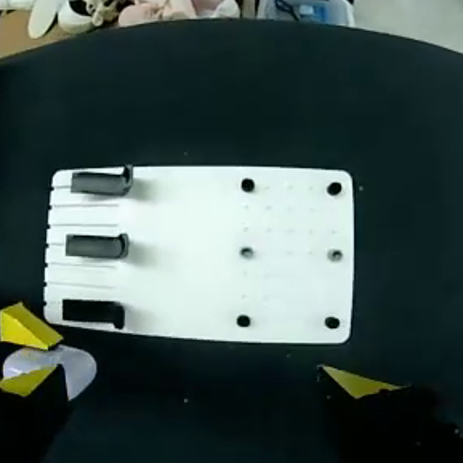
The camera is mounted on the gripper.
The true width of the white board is 158 mm.
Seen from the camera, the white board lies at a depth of 304 mm.
